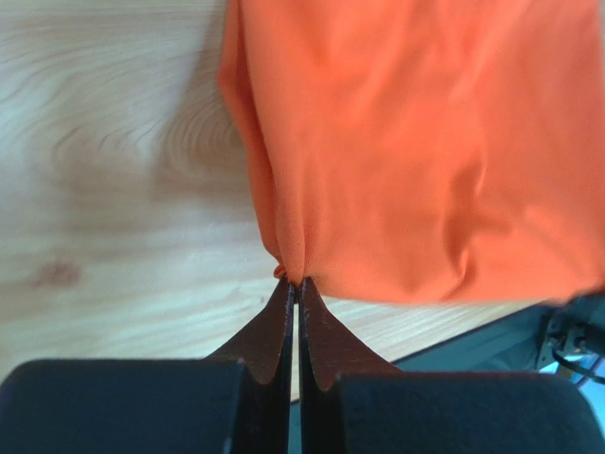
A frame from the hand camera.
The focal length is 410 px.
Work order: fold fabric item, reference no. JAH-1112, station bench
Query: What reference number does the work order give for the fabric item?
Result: The reference number is JAH-1112.
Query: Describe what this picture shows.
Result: A dark gripper is at the edge of a piece of orange cloth on a light wooden surface, with a dark object at the lower right.
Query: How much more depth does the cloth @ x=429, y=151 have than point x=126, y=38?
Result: 0.09 m
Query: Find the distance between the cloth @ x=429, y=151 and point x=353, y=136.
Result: 0.05 m
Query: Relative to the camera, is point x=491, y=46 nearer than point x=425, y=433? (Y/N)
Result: N
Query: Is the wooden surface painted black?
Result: No, it's light-coloured wood.
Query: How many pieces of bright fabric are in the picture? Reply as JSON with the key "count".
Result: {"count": 1}
